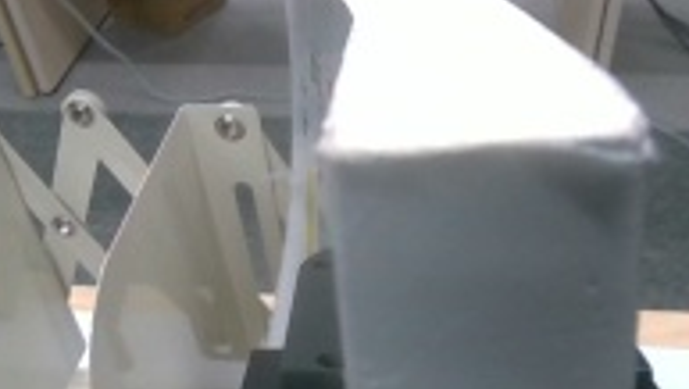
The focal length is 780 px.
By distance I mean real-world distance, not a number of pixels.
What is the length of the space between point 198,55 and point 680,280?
1171mm

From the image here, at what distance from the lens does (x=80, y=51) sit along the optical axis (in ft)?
6.104

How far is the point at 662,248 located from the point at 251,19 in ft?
3.748

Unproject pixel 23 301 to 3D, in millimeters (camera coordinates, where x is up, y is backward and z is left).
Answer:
(-41, -295, 122)

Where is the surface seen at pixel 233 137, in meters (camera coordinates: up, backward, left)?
(0.018, -0.248, 0.035)

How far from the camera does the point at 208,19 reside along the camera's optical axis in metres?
1.976

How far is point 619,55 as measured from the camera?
5.840 feet

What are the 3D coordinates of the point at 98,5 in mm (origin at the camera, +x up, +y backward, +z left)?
(445, -1891, 582)

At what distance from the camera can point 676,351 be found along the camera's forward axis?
1.140 feet

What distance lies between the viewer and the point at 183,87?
69.05 inches

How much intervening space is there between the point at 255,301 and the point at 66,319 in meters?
0.086

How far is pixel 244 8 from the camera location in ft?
6.605

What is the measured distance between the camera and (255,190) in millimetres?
261

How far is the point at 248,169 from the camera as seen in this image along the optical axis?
0.255 meters

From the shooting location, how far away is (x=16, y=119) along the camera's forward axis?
5.581ft
